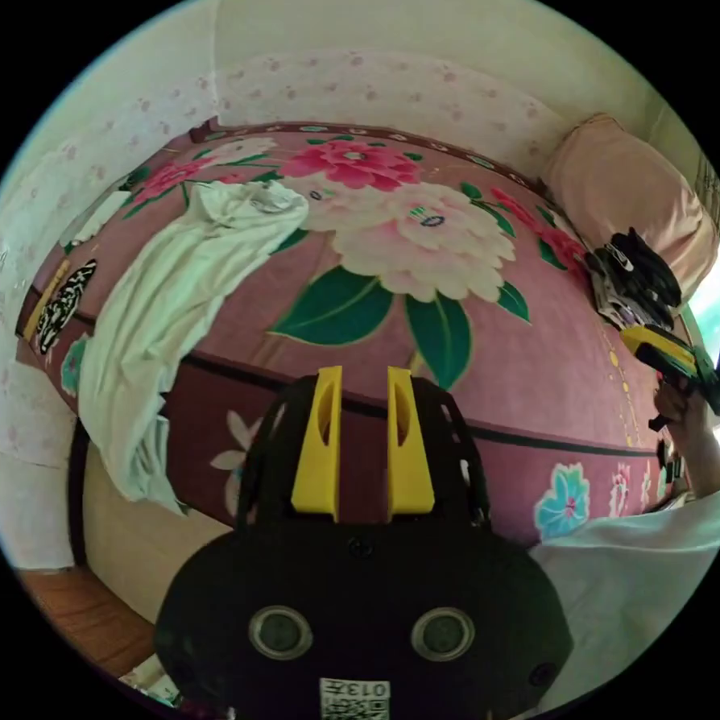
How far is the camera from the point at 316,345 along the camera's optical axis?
332mm

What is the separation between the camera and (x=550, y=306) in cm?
45.9

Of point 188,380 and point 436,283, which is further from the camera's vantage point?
point 436,283

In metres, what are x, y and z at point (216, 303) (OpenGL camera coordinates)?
(-0.250, 0.101, -0.345)

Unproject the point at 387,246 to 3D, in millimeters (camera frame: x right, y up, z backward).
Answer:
(59, 244, -456)

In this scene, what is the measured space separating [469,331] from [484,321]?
0.161 ft

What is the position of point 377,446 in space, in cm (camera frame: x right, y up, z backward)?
(2.2, -11.2, -28.1)

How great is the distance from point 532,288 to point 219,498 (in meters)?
0.776

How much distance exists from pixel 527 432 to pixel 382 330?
11.88 inches

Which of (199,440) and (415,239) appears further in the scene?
(415,239)

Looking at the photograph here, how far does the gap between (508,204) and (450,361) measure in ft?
2.996

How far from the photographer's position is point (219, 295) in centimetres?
35.3

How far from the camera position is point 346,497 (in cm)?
25.0

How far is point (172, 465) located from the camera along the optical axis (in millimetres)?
237

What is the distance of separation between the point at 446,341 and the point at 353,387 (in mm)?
175

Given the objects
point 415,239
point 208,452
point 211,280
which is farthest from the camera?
point 415,239

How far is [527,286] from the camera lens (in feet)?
1.561

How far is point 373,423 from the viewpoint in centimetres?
29.4

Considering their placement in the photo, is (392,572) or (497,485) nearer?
(392,572)

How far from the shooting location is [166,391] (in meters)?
0.279

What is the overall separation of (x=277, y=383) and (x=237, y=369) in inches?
2.69

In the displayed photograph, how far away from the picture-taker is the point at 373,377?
1.053ft

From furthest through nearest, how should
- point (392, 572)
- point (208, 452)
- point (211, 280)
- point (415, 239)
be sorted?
1. point (415, 239)
2. point (211, 280)
3. point (208, 452)
4. point (392, 572)
